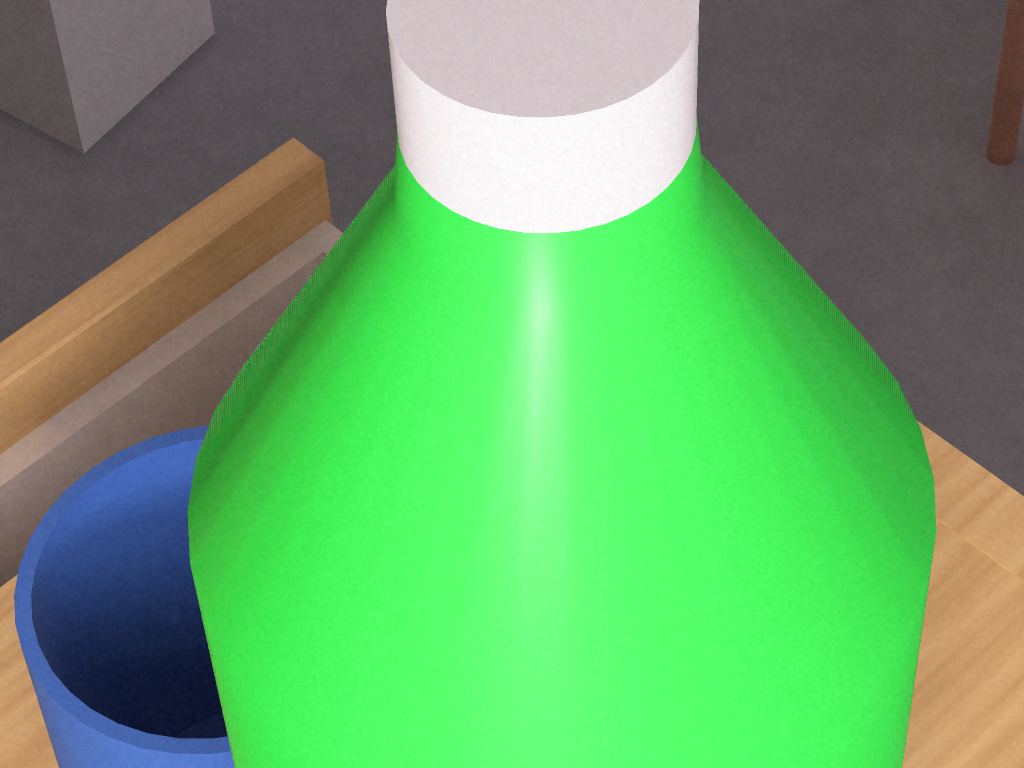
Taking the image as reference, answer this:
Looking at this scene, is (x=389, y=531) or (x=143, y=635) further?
(x=143, y=635)

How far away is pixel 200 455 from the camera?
12.91 inches

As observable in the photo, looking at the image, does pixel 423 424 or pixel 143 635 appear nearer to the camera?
pixel 423 424

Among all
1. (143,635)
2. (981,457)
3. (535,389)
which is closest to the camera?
(535,389)

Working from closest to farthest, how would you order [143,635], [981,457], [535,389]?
[535,389]
[143,635]
[981,457]

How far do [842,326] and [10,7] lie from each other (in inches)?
92.27

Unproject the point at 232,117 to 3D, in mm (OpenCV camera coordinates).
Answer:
(-275, -262, 2712)

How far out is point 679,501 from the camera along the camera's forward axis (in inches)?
11.20

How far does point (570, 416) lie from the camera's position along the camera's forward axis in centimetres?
27.8

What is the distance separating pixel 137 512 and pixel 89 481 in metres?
0.017

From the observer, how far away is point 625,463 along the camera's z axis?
281mm

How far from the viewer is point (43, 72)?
2.623 metres

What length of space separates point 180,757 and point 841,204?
2190 mm

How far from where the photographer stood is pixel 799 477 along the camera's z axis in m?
0.294

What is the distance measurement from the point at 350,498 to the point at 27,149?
8.065ft

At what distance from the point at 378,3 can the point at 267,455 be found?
8.322 feet

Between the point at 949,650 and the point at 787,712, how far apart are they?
11.53 inches

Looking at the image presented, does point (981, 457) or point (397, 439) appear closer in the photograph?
point (397, 439)

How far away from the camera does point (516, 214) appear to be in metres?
0.265

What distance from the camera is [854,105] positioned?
2692 millimetres

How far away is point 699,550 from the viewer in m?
0.287

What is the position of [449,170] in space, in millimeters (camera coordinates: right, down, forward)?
(-6, -20, 264)

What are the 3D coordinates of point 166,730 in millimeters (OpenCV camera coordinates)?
(-71, 72, 569)
